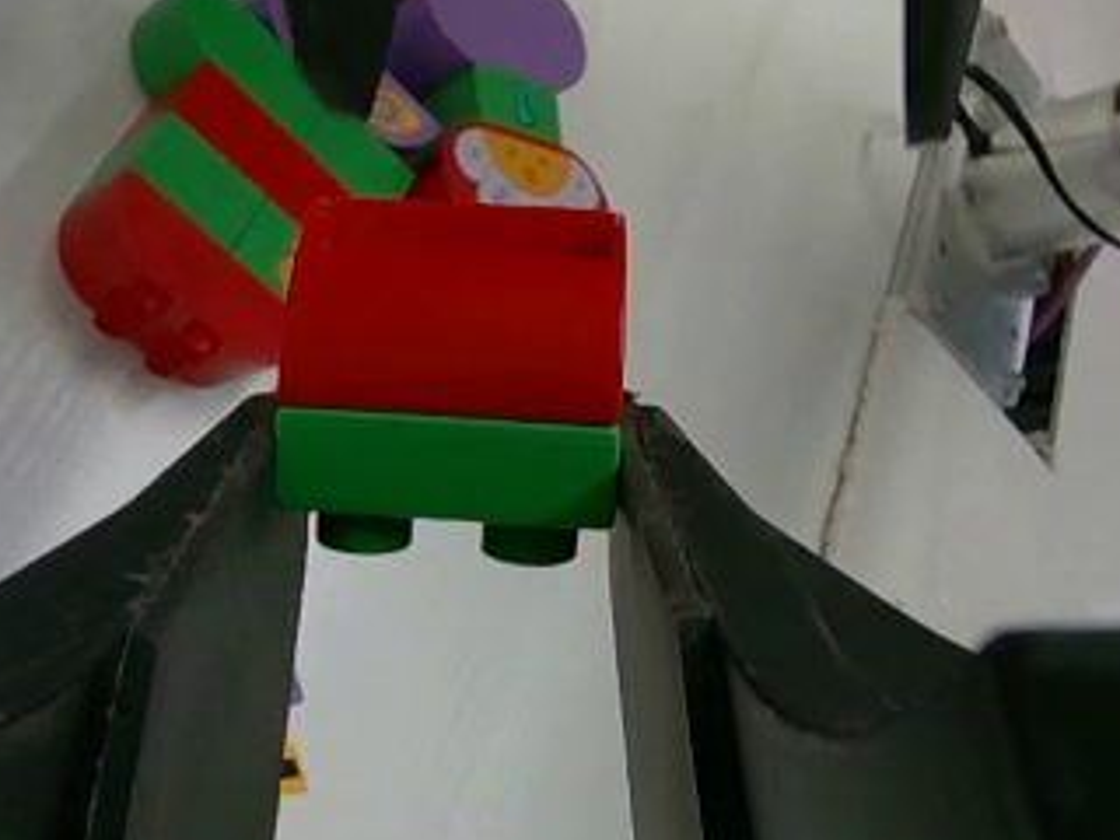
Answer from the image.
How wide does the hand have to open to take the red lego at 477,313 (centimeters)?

Approximately 3.1 cm.

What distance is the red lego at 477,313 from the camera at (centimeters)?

It's about 12.9 cm away.

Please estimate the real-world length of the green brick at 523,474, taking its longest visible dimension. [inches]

I'd say 1.2 in.

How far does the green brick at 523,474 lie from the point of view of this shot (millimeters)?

About 127 mm.

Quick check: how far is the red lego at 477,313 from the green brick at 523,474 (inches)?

Around 0.6 in.

